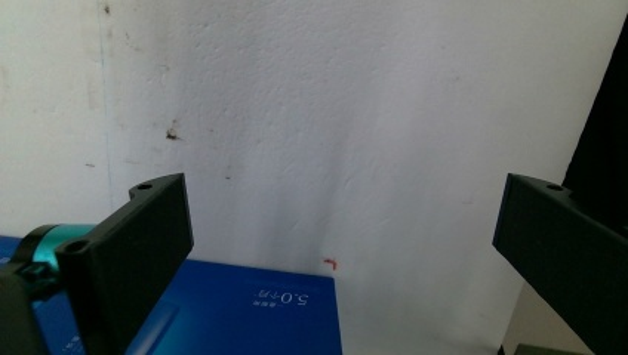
viewer distance to the point at (298, 203) (inches)	8.4
depth reading for the point at (403, 70) (inches)	7.5
point-to-point distance the point at (188, 170)–the point at (452, 187) (inches)	6.8
the point at (452, 187) range from camera (inches)	8.3
d(the point at (46, 126), the point at (403, 70)) (inches)	8.6
the point at (46, 126) distance to camera (inches)	7.7
the point at (581, 108) depth value (inches)	7.8
